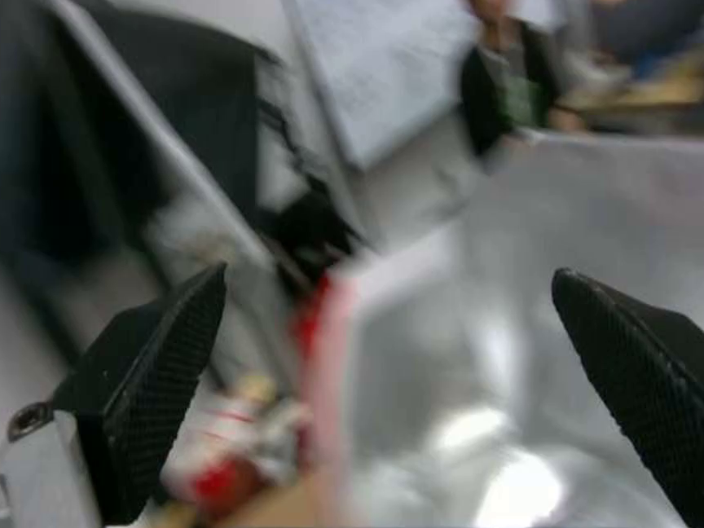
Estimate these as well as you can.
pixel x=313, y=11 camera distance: 2.23 metres
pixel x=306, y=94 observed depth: 2.38 metres
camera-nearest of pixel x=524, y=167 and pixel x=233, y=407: Pixel x=524, y=167
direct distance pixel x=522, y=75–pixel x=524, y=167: 1.53 metres
